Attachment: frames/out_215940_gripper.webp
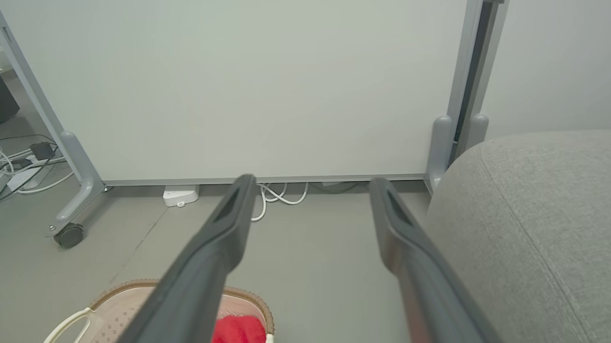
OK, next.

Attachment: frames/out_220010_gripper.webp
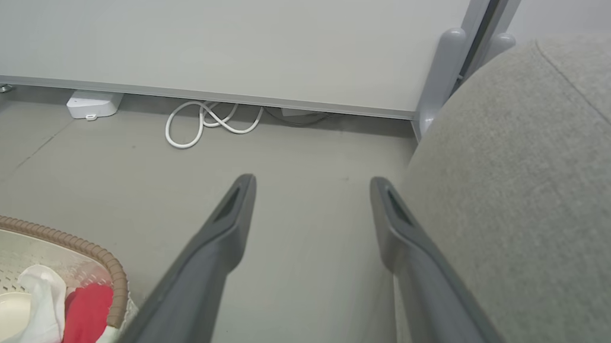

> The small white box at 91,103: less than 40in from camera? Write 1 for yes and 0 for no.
1
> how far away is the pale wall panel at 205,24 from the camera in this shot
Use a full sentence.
Along the camera's viewing axis, the pale wall panel at 205,24 is 19.1in out.
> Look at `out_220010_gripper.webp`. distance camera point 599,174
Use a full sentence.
In camera coordinates, point 599,174 has a depth of 4.1in.
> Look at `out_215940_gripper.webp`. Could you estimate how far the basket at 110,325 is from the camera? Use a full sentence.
The camera sees the basket at 110,325 at a depth of 17.8in.
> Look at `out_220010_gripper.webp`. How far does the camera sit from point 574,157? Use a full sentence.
The estimated depth of point 574,157 from the camera is 4.6in.
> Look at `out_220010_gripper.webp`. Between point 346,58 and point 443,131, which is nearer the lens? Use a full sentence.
Between point 443,131 and point 346,58, the one more in the foreground is point 443,131.
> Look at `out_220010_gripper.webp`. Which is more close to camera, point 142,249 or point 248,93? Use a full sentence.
When point 142,249 and point 248,93 are compared by distance to the camera, the closer is point 142,249.
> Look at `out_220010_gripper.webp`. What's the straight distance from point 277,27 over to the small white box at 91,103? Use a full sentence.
A string stretched from point 277,27 to the small white box at 91,103 would measure 17.7in.
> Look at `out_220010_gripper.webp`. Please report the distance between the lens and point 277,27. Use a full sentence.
The camera is separated from point 277,27 by 18.7in.
